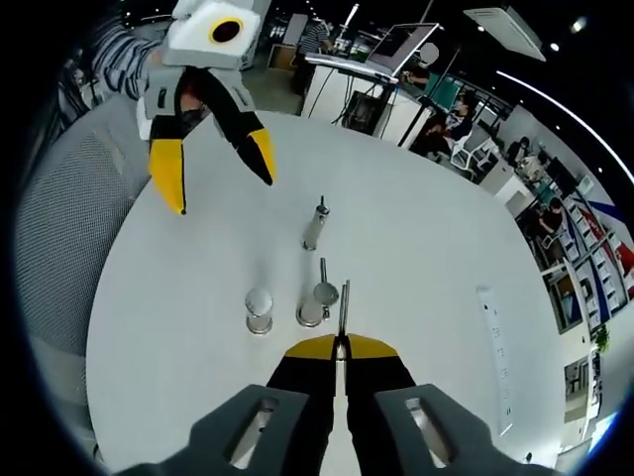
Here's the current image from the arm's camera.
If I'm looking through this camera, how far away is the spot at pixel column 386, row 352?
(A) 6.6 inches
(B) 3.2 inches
B
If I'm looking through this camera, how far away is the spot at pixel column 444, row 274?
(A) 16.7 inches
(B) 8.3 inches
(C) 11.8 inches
C
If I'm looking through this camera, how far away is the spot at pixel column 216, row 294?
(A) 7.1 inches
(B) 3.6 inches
A
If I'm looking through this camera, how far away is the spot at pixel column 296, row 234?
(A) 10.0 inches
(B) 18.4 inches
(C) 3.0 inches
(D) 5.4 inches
A
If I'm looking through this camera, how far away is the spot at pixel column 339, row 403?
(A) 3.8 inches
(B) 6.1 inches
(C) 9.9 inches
B
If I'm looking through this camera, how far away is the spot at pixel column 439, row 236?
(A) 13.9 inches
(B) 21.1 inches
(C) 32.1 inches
A
